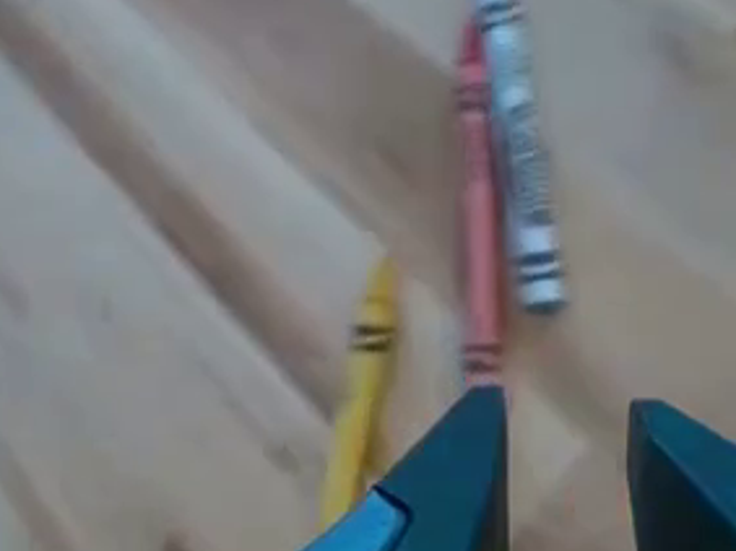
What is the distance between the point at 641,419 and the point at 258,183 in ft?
0.535

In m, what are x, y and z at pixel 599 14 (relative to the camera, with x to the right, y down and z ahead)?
(0.054, -0.060, 0.189)

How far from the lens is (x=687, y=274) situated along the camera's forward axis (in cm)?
17.2

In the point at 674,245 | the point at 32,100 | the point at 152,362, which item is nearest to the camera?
the point at 674,245

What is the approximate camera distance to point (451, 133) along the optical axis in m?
0.208

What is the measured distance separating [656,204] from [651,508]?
102 millimetres

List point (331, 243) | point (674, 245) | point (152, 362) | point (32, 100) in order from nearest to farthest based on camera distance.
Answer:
1. point (674, 245)
2. point (331, 243)
3. point (152, 362)
4. point (32, 100)

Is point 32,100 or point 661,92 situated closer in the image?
point 661,92

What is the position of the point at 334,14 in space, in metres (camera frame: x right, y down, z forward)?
(-0.008, -0.070, 0.232)

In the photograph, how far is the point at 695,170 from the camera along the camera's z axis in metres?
0.173

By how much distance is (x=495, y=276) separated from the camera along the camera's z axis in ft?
0.641

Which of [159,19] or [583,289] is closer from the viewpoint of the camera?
[583,289]

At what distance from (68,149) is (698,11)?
7.82 inches

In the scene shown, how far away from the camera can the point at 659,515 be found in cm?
8.7

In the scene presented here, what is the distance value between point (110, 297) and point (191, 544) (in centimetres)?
7.8

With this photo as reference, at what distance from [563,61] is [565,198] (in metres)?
0.033

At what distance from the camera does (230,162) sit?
247 millimetres

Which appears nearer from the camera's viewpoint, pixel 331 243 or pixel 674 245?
pixel 674 245

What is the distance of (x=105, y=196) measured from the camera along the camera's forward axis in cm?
27.4

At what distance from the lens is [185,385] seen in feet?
0.813

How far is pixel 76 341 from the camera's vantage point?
274mm

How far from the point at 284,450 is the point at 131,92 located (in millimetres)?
122

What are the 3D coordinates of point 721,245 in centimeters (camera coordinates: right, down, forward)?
(7.4, -0.6, 16.8)
